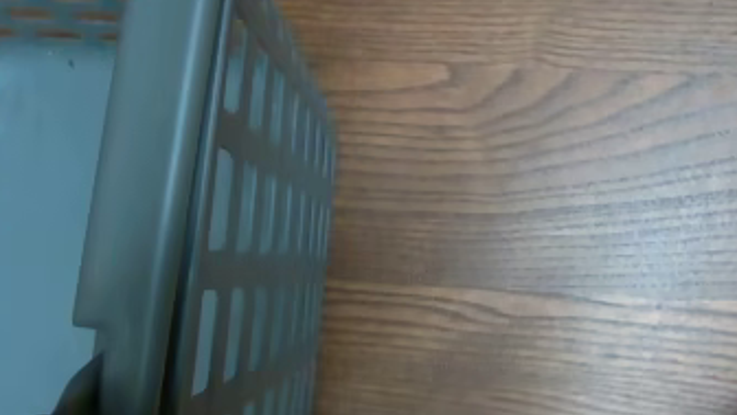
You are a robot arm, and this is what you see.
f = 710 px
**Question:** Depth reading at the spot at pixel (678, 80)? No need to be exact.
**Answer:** About 37 cm

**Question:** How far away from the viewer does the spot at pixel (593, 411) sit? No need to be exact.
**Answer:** About 36 cm

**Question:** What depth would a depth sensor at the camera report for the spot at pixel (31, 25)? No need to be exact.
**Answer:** About 38 cm

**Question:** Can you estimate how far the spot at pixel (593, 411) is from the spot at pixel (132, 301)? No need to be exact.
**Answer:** About 30 cm

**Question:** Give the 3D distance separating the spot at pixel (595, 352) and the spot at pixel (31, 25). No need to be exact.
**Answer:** About 34 cm

